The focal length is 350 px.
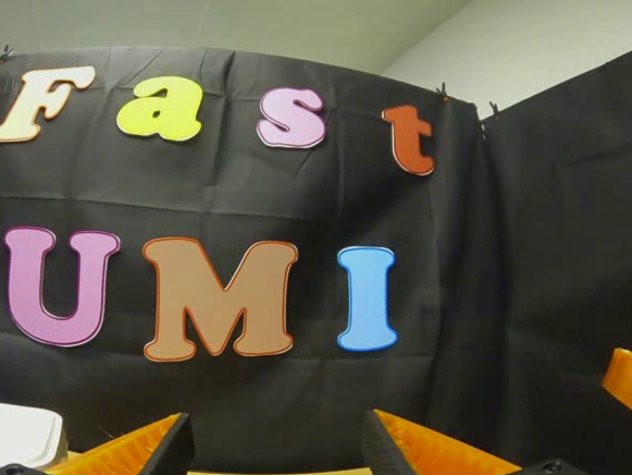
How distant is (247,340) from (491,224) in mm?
720

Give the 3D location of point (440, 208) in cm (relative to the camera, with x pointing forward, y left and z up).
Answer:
(86.9, -32.9, 8.8)

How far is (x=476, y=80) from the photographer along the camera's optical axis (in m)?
1.170

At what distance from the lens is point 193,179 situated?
0.764 m

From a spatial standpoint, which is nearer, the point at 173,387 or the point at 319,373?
the point at 173,387

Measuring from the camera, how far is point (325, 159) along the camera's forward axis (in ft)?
2.825

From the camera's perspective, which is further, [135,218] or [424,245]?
[424,245]

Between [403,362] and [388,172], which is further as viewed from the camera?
[388,172]

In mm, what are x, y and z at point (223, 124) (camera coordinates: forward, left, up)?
(829, 234, 335)

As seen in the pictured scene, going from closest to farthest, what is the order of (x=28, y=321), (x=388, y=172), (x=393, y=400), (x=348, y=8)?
(x=28, y=321) < (x=393, y=400) < (x=388, y=172) < (x=348, y=8)

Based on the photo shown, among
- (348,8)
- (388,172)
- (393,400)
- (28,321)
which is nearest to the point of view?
(28,321)

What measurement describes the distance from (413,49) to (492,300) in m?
1.735

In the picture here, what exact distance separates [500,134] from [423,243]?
0.477 meters

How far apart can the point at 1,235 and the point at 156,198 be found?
0.419 meters

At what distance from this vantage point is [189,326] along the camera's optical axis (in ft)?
2.253

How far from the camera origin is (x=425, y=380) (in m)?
0.766

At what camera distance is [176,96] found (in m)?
0.804

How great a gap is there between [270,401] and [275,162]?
65.1cm

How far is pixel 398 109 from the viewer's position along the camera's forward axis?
3.087 ft

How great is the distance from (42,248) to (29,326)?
0.209m

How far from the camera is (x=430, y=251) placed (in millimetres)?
846

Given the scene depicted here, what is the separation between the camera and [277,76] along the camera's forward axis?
0.917 meters

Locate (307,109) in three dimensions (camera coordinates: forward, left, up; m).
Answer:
(0.896, 0.018, 0.402)
